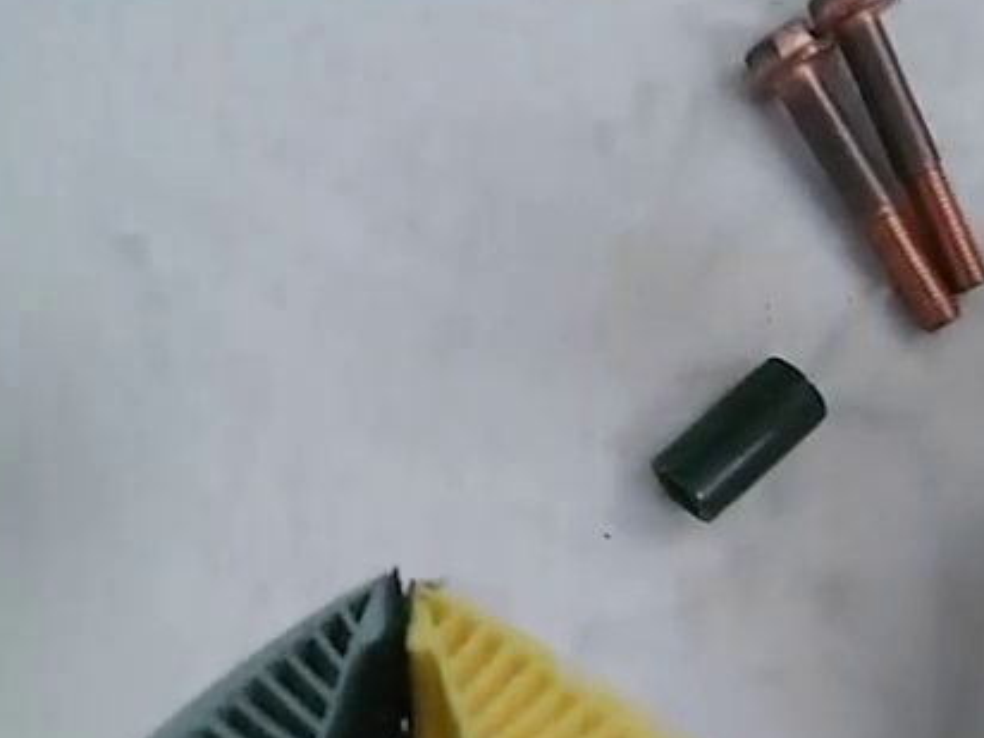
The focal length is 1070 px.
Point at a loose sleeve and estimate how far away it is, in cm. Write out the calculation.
Location: (743, 435)
Edge pixels: (671, 499), (806, 378)
Span in the image = sqrt((806 - 671)**2 + (499 - 378)**2) = 181 px
Real span ~ 3.7 cm
Distance from the camera = focal length * real span / span in the image = 1070 * 3.7 / 181 = 21.9 cm
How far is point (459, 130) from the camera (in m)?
0.244
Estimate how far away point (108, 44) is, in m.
0.250
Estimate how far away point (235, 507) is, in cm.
22.8
